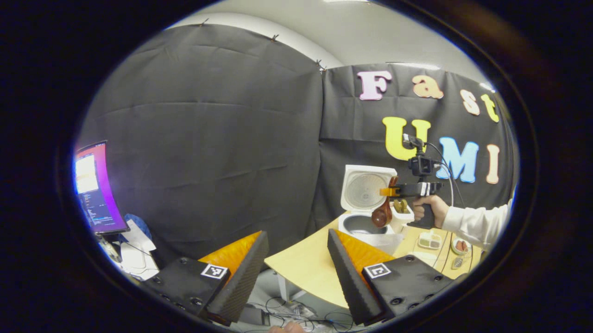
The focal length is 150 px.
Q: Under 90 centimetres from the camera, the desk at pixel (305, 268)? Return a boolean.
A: True
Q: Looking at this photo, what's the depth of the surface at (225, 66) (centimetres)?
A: Roughly 57.0 centimetres
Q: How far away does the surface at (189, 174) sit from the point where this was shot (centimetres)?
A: Roughly 56.8 centimetres
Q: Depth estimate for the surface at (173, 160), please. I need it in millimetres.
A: Roughly 498 millimetres
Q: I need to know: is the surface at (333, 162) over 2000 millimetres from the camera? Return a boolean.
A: False
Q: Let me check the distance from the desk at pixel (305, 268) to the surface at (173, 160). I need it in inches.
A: Roughly 30.8 inches
